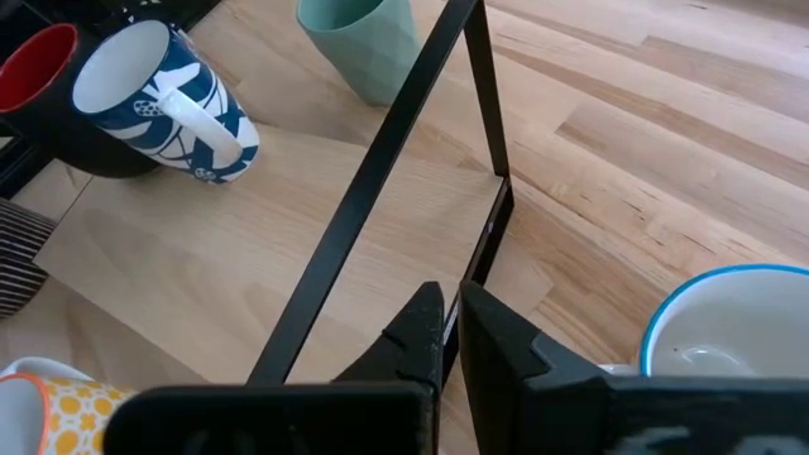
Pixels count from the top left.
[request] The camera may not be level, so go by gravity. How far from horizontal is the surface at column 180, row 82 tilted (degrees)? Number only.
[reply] 89
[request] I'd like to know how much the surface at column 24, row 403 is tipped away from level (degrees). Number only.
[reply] 37
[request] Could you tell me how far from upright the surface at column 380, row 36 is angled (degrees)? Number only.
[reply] 5
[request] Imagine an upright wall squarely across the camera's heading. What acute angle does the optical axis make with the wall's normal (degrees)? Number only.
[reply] 59
